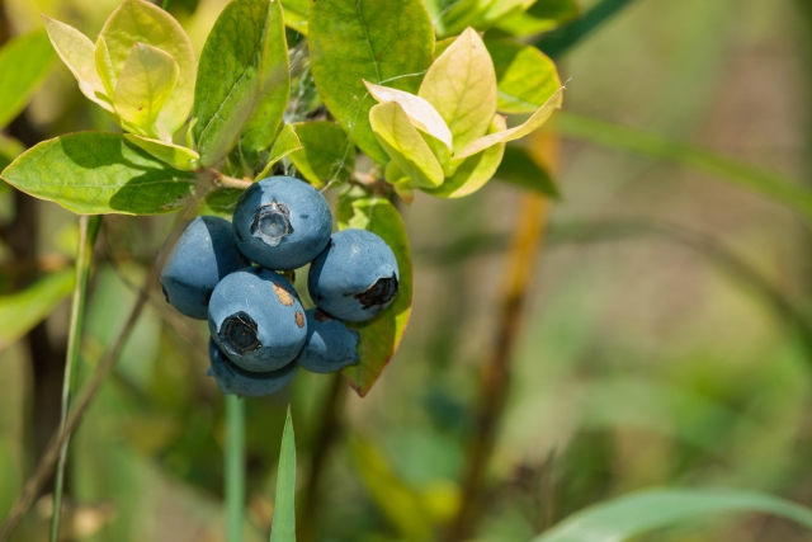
Work out how far the green leaf at (400, 310) is from the camera's viewpoint. Reply in plain English. The green leaf at (400, 310) is at a depth of 18.2 cm.
Distance of the blueberry at (256, 320) from the lens? Reply in plain English. From the lens, the blueberry at (256, 320) is about 15.9 cm away.
need distance the blueberry cluster at (268, 296) to the blueberry at (256, 320)
Reply in plain English. The distance of the blueberry cluster at (268, 296) from the blueberry at (256, 320) is about 0.4 cm.
How far away from the viewer does the blueberry cluster sit? Reply in plain English. The distance from the camera to the blueberry cluster is 16.2 cm.
what depth is the surface at (204, 287) at
Reply in plain English. The picture puts the surface at (204, 287) at a depth of 16.8 cm.
In this picture, how far from the camera is the surface at (275, 222)? Reply in plain English. Seen from the camera, the surface at (275, 222) lies at a depth of 15.9 cm.
